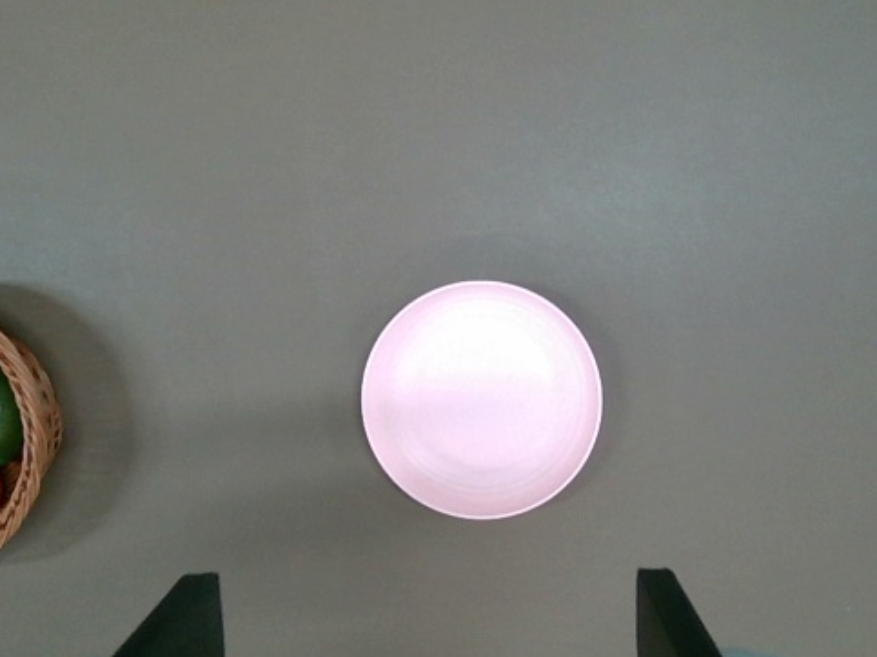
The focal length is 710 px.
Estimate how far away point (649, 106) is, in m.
0.580
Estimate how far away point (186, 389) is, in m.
0.611
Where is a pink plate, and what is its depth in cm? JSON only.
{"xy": [482, 380], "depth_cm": 59.3}
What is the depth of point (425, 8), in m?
0.583
